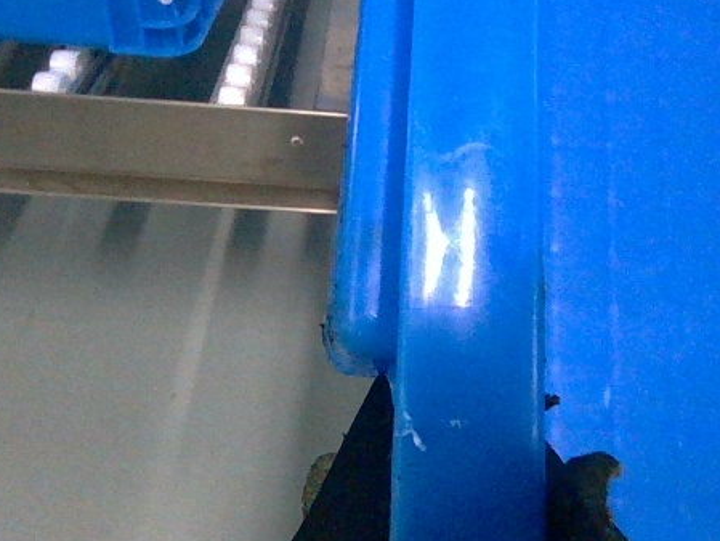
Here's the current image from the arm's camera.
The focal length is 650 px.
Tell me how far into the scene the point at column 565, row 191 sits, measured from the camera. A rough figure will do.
Approximately 23 centimeters
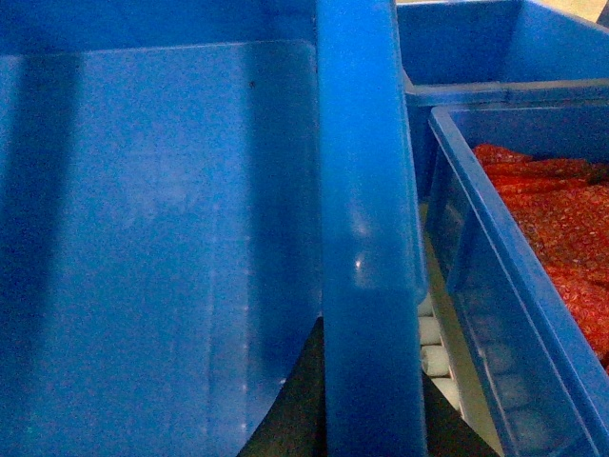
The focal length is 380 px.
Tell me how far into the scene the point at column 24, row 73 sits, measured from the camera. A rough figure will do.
Approximately 28 centimeters
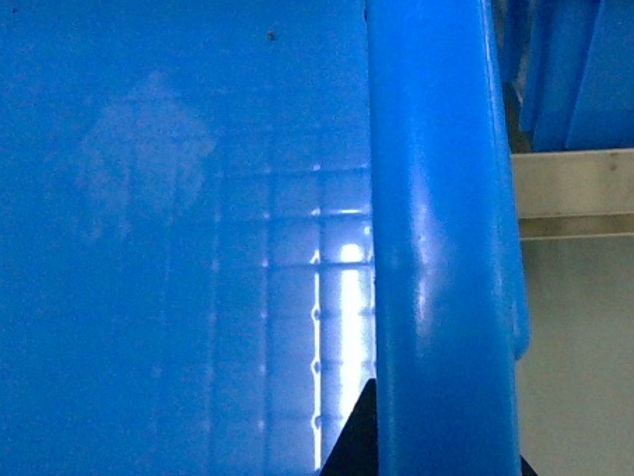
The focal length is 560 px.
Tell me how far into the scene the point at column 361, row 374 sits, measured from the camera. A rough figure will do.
Approximately 21 centimeters
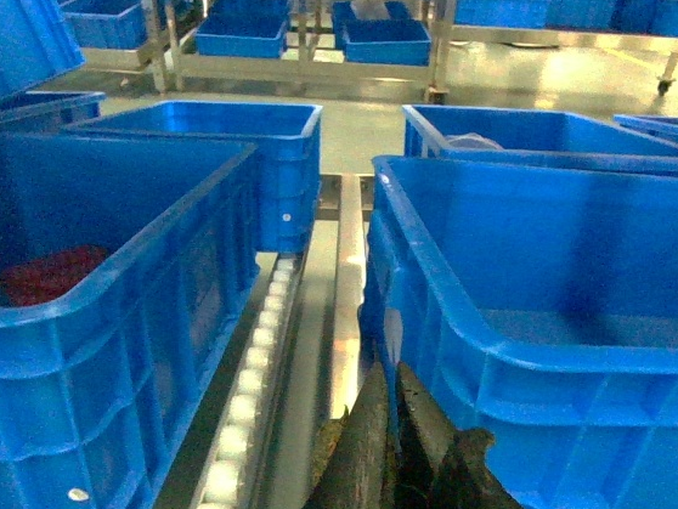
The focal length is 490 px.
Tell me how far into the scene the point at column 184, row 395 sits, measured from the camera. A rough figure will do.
Approximately 36 centimeters
